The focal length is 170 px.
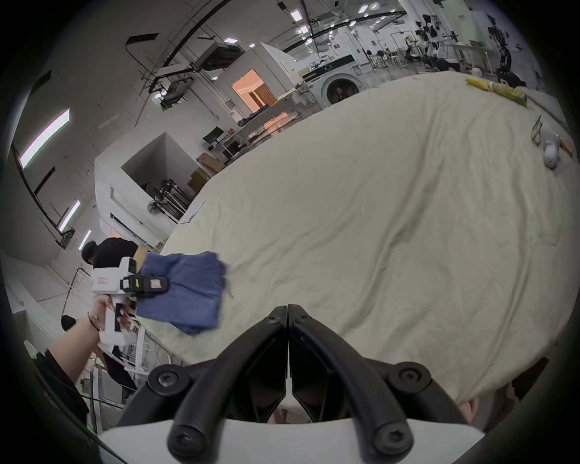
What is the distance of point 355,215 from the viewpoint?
251 millimetres

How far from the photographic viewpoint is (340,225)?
0.841 ft

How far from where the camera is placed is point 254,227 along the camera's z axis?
1.302 feet

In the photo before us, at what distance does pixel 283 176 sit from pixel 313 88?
1.63 metres

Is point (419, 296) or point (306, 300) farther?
point (306, 300)

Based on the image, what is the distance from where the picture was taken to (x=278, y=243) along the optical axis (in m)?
0.31

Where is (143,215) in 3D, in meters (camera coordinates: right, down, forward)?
(-3.831, -0.449, 3.403)

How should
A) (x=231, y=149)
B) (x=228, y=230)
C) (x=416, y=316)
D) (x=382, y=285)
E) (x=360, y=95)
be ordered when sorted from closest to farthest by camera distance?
(x=416, y=316) → (x=382, y=285) → (x=228, y=230) → (x=360, y=95) → (x=231, y=149)

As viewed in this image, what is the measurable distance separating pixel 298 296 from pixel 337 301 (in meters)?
0.06

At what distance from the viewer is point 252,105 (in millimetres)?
5643

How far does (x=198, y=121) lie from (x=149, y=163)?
2.44 metres

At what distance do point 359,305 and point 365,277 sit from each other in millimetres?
35

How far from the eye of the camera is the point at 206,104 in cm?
485.1

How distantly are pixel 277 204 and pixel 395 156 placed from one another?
27.8cm

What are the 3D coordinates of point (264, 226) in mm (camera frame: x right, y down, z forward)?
(-57, -14, 373)

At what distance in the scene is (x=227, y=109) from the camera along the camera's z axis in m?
5.11

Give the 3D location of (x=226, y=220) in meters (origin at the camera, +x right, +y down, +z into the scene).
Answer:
(-0.200, -0.036, 0.515)

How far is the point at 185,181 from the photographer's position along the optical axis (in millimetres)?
5391

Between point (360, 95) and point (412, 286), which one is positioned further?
point (360, 95)

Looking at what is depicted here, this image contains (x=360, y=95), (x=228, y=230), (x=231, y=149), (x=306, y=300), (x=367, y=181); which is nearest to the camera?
(x=306, y=300)

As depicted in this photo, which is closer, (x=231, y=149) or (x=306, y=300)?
(x=306, y=300)

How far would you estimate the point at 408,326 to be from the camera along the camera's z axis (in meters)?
0.13

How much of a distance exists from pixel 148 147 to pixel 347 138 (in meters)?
5.97
